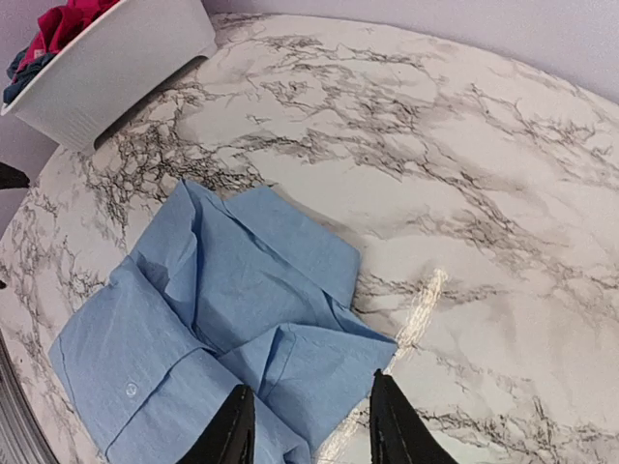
* **the point at (410, 192) minus the point at (429, 329) depth:** 4.9 centimeters
* **camera depth of the point at (522, 153):** 26.1 centimeters
* **depth to the point at (465, 49):** 33.2 centimeters
